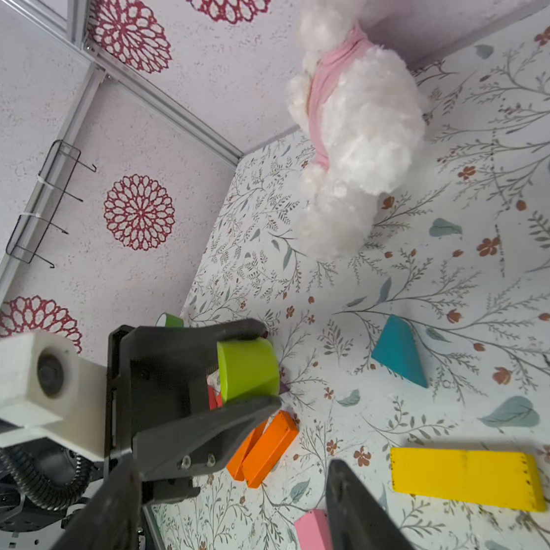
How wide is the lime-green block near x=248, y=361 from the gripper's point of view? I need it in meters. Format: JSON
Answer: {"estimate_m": 0.031}
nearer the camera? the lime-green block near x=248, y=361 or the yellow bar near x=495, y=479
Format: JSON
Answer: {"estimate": "lime-green block"}
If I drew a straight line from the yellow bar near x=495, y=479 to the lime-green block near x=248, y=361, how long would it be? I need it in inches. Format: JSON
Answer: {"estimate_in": 7.1}
